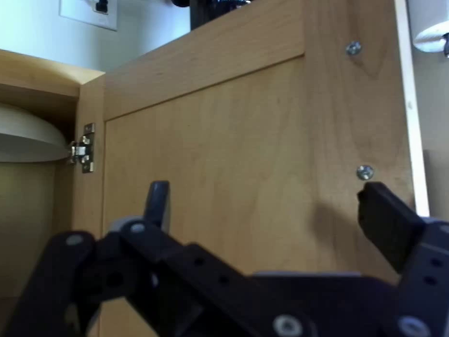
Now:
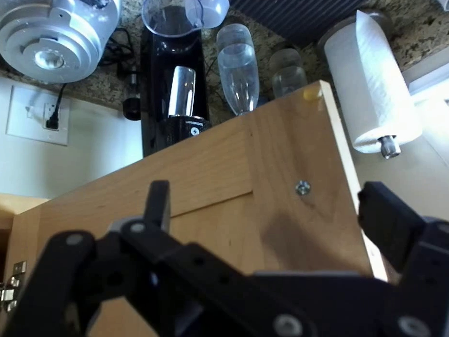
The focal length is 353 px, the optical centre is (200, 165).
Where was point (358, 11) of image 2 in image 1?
out of view
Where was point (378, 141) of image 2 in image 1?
[443, 37]
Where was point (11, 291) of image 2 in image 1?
[83, 148]
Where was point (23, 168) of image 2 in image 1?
[77, 51]
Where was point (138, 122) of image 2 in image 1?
[187, 9]
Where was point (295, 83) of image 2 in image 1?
out of view
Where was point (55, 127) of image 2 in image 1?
[104, 10]
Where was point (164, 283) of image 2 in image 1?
on the gripper
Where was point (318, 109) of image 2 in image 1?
out of view
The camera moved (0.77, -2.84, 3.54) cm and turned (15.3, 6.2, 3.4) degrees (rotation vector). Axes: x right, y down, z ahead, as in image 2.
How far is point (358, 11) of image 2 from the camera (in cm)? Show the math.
Same point in image 1: out of view, so can't triangulate
Depth ≈ 83.0 cm
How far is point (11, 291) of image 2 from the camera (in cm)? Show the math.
Same point in image 1: (83, 148)
Lens distortion: small
Corrected for the turn = (83, 148) rotated by (-15.3, -6.2, -3.4) degrees = (37, 254)
Disparity in y = 254 − 291 = -37 px
Pixels from centre = 254 − 165 = 89 px
Depth = (focal length × move down − pixels from centre × move ahead) ÷ disparity = (353 × (-2.84) − 89 × 3.54) ÷ (-37) = (-1002.52 − 315.06) ÷ (-37) = -1317.58 ÷ (-37) = 35.6 cm
